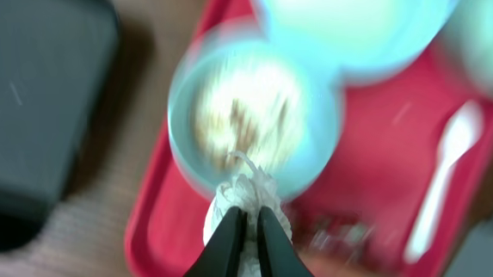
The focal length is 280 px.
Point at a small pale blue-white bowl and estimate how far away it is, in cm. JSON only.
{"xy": [297, 174], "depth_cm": 20.9}
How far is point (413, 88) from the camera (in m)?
0.261
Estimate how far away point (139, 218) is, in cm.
21.6
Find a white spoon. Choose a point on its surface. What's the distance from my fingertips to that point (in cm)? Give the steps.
Where the fingertips would meet: at (249, 221), depth ≈ 9.5 cm
White spoon: at (463, 127), depth ≈ 27.1 cm
Ahead = object depth − fingertip depth = 27.1 − 9.5 = 17.6 cm
Right of the fingertips ≈ 20.8 cm
Down from the fingertips ≈ -2.9 cm
Straight-line distance = √(ahead² + right² + down²) = √(17.6² + 20.8² + (-2.9)²) = 27.4 cm
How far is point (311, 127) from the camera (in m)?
0.224
